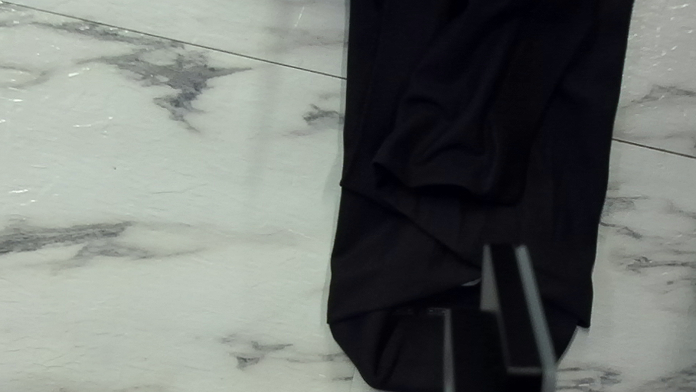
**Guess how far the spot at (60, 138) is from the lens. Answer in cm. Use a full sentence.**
Along the camera's viewing axis, the spot at (60, 138) is 52.9 centimetres out.

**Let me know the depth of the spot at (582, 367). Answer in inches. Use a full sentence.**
Looking through the camera, the spot at (582, 367) is about 23.5 inches away.

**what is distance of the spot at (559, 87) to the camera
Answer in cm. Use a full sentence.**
The camera is separated from the spot at (559, 87) by 54.7 centimetres.

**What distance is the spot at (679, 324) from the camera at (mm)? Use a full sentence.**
From the lens, the spot at (679, 324) is about 600 millimetres away.

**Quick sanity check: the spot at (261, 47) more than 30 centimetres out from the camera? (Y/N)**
Y

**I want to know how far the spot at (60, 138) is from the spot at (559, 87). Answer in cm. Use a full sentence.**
The actual distance between the spot at (60, 138) and the spot at (559, 87) is close to 32.7 centimetres.

